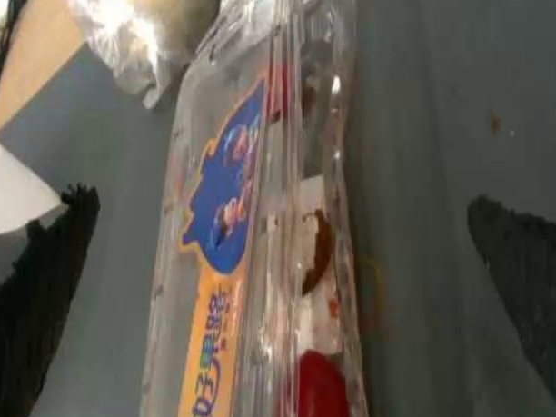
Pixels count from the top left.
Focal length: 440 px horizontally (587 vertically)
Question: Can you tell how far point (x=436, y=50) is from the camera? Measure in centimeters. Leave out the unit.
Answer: 19.9

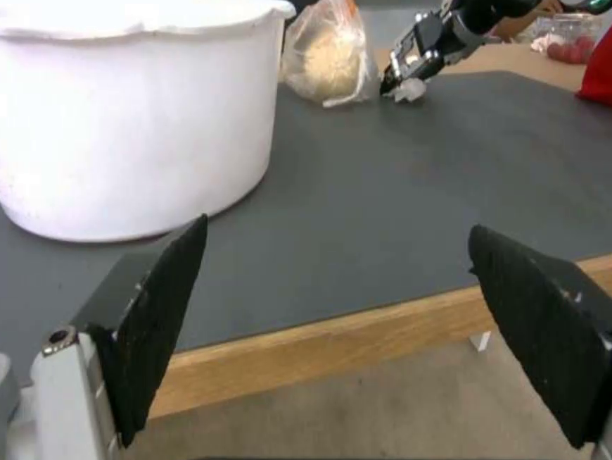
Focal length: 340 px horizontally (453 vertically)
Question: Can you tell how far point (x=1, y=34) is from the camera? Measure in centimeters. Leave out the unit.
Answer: 13.5

